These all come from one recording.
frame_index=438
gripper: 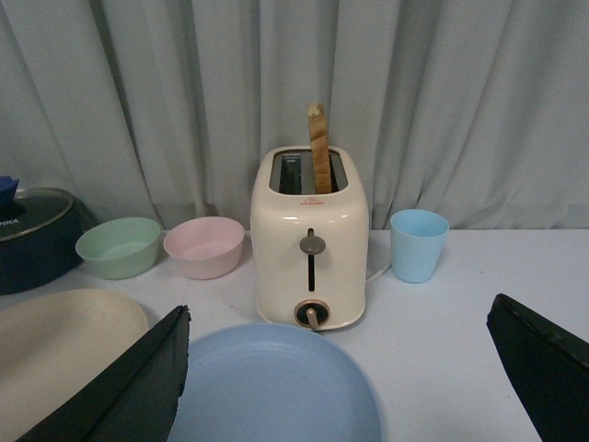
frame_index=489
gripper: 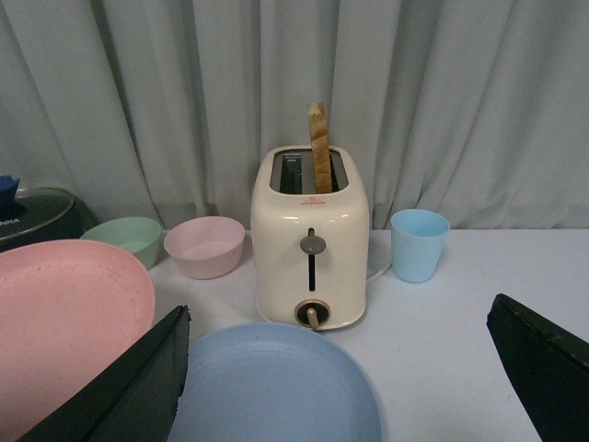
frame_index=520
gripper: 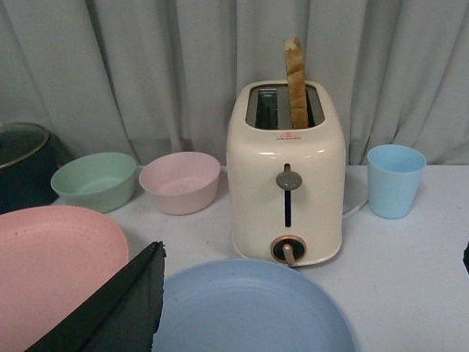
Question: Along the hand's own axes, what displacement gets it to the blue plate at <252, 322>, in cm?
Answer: Left 2.7 cm, down 25.3 cm, forward 16.0 cm

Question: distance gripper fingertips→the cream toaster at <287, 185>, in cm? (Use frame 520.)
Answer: About 24.1 cm

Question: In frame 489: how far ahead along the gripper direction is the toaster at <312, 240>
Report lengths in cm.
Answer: About 21.5 cm

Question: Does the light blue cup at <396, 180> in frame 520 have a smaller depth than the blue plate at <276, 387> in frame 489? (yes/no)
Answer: No

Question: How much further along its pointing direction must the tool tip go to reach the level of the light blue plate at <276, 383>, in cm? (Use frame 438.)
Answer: About 16.4 cm

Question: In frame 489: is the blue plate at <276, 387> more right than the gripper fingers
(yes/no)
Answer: No

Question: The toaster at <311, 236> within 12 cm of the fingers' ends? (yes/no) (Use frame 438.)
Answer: No

